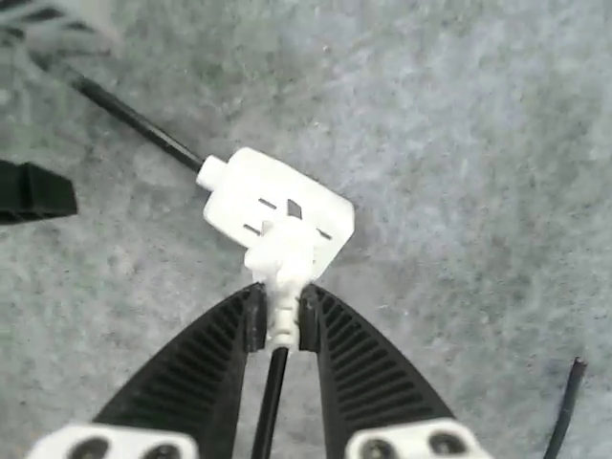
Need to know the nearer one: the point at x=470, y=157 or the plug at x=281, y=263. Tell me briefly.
The plug at x=281, y=263 is nearer the lens.
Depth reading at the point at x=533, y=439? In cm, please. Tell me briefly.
22.9 cm or so.
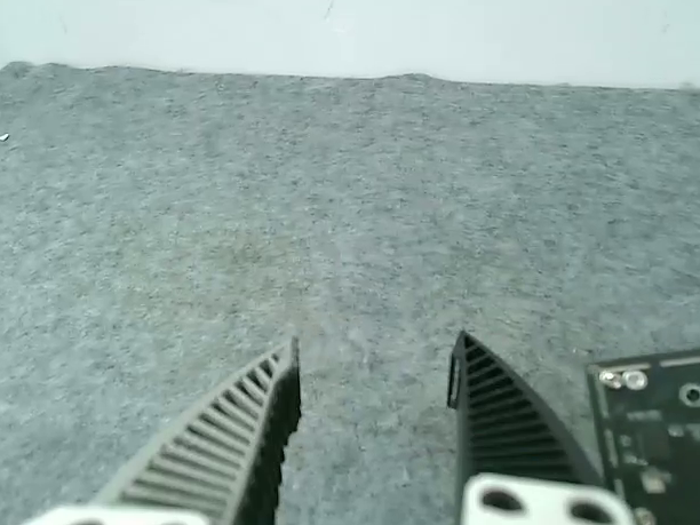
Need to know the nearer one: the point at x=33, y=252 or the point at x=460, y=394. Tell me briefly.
The point at x=460, y=394 is nearer the lens.
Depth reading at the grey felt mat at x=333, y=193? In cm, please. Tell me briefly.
31.0 cm or so.
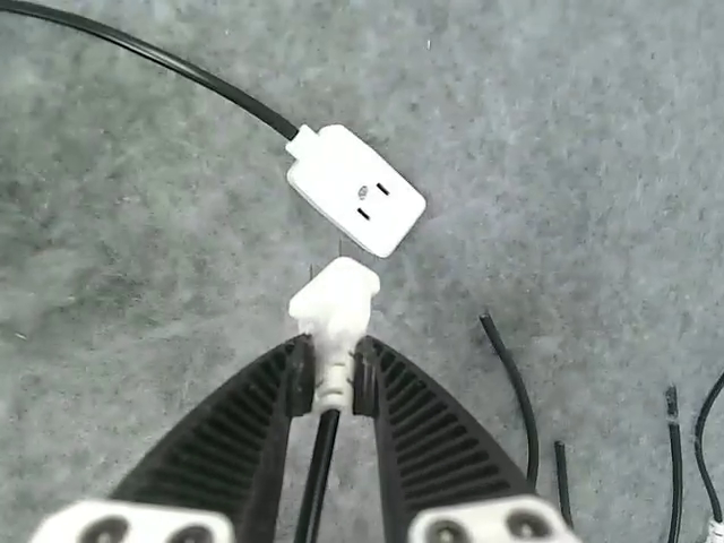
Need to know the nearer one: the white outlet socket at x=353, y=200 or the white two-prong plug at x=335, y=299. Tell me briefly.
The white two-prong plug is nearer the lens.
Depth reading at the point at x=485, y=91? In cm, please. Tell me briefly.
22.1 cm or so.
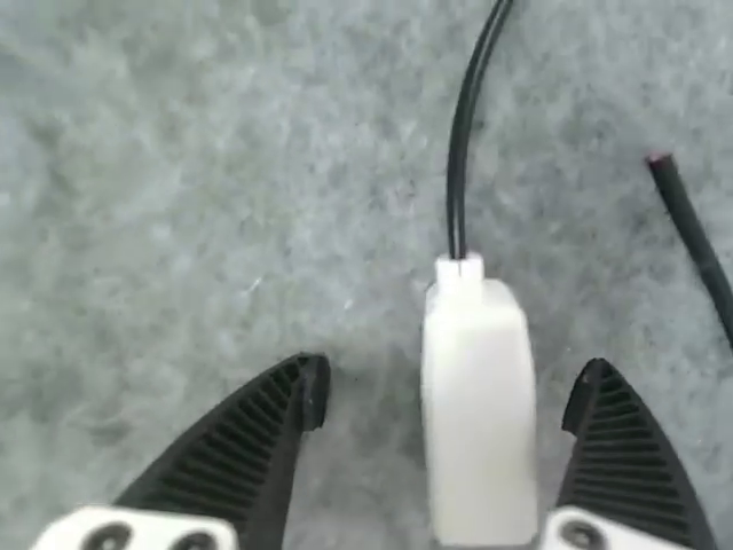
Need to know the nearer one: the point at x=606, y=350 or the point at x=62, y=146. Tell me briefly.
The point at x=62, y=146 is nearer the lens.
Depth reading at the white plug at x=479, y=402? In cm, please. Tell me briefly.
11.5 cm or so.
